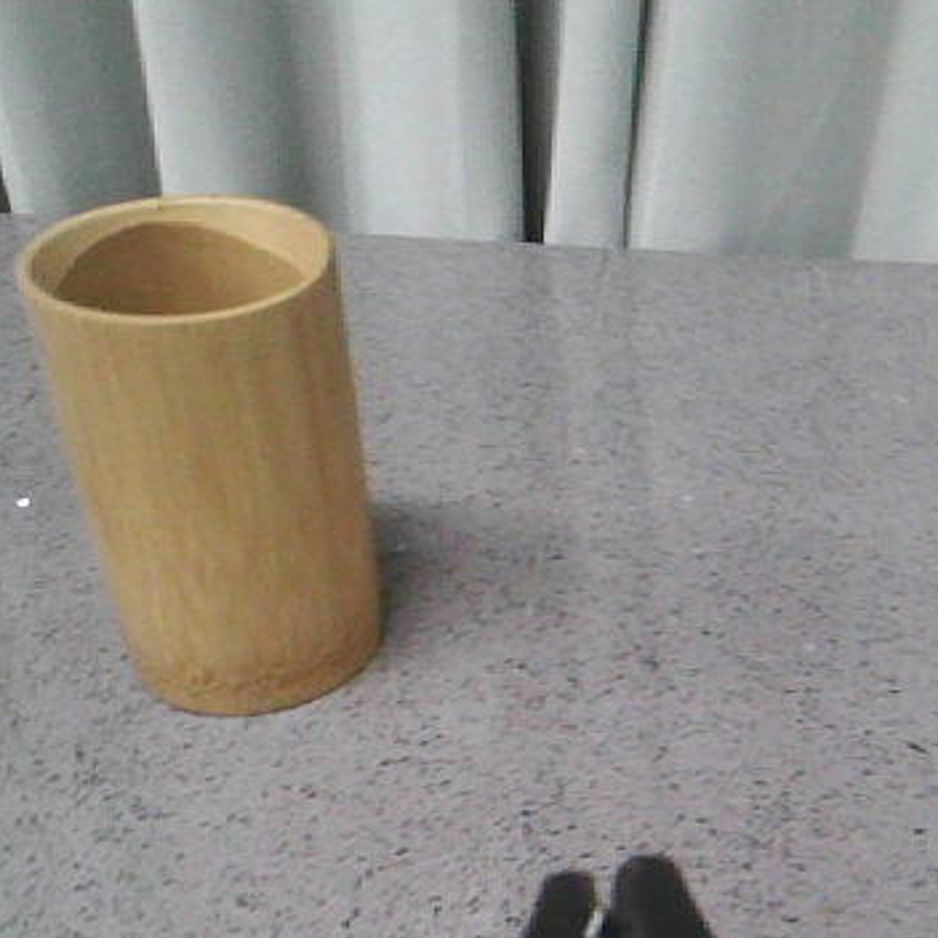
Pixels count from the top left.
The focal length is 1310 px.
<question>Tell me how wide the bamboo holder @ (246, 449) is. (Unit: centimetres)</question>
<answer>The bamboo holder @ (246, 449): about 7.3 centimetres.</answer>
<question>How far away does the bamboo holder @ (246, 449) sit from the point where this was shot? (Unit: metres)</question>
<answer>About 0.329 metres from the camera.</answer>
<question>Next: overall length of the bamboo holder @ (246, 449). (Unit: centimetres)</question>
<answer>14.7 centimetres.</answer>
